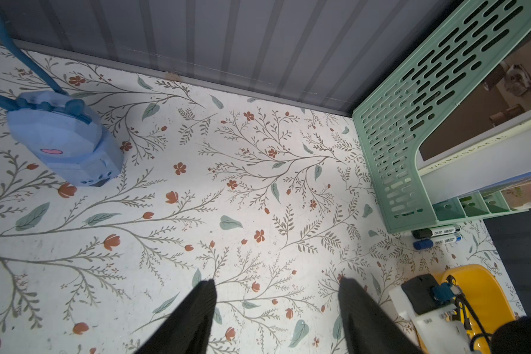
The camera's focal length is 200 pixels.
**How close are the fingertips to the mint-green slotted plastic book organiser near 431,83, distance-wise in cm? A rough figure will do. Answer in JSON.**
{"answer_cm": 37}

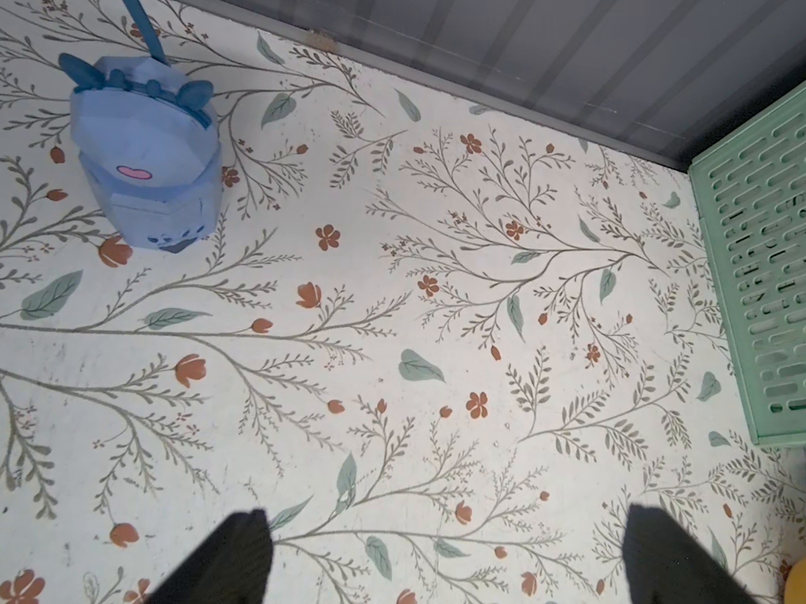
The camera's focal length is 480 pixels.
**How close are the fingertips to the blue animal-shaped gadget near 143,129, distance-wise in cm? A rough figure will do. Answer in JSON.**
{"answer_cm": 19}

